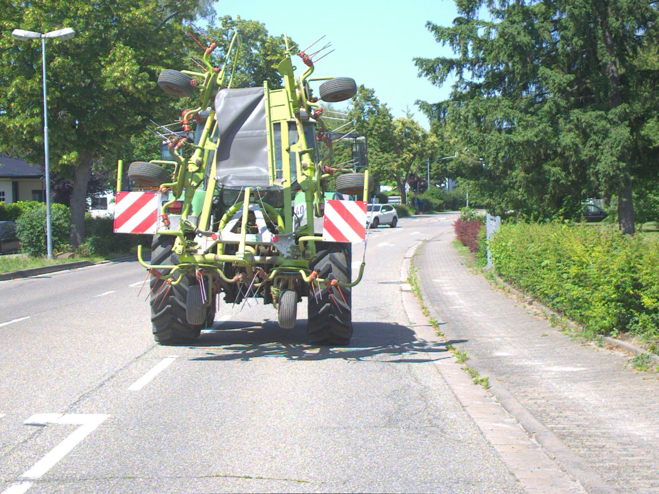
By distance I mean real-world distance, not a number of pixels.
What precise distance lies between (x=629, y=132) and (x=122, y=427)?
2737 centimetres

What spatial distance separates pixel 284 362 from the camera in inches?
579

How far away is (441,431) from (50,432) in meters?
2.81

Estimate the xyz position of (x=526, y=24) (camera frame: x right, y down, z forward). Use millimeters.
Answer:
(5198, -5828, 37272)

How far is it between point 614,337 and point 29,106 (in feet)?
93.4

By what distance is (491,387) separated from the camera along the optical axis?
12.7m

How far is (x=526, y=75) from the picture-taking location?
38.1 m

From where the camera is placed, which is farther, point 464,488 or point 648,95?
point 648,95

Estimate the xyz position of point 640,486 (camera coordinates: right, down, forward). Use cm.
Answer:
(175, 134, 795)

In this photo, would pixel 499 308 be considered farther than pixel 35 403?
Yes

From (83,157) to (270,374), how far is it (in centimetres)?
2840

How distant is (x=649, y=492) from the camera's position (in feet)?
25.8

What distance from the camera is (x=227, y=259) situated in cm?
1444

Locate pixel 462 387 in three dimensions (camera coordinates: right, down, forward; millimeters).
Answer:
(1215, 1271, 12906)

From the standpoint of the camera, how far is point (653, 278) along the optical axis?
547 inches

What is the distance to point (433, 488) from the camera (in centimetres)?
805

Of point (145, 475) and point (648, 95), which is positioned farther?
point (648, 95)

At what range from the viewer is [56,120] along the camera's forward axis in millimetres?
40845

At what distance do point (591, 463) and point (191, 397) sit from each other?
429 centimetres

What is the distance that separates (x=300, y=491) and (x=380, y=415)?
3.09 metres

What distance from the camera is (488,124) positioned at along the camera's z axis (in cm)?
3715

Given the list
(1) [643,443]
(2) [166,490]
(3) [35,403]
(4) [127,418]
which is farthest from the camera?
(3) [35,403]

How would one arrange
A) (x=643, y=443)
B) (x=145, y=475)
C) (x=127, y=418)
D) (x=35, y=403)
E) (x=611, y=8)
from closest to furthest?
(x=145, y=475)
(x=643, y=443)
(x=127, y=418)
(x=35, y=403)
(x=611, y=8)
